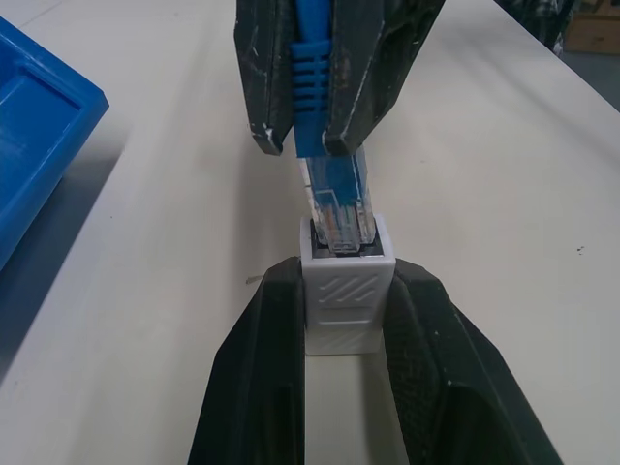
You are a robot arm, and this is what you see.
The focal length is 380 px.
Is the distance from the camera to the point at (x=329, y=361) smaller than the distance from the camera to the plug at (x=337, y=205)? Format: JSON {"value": false}
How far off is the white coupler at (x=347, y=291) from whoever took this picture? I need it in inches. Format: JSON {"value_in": 3.3}
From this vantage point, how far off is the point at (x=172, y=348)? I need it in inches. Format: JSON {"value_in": 4.2}
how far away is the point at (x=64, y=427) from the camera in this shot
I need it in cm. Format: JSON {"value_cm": 9.2}
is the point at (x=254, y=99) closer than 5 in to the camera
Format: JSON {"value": true}
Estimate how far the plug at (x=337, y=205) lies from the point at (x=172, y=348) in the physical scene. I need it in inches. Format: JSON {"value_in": 2.6}
